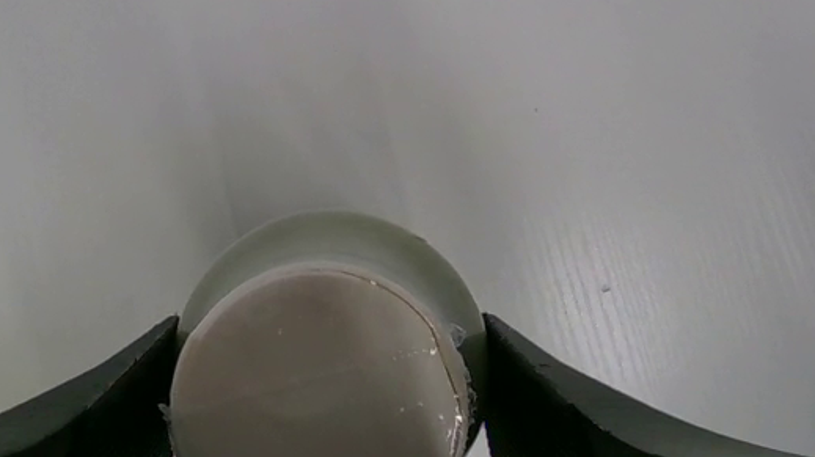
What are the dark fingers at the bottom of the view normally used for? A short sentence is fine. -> They are used for grasping and holding objects.
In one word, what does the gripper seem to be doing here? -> Holding
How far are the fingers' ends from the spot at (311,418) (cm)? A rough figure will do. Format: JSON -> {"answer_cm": 5}
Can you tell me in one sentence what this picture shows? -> A round, pale beige-topped object sits between two dark gripper fingers above a plain light grey surface.
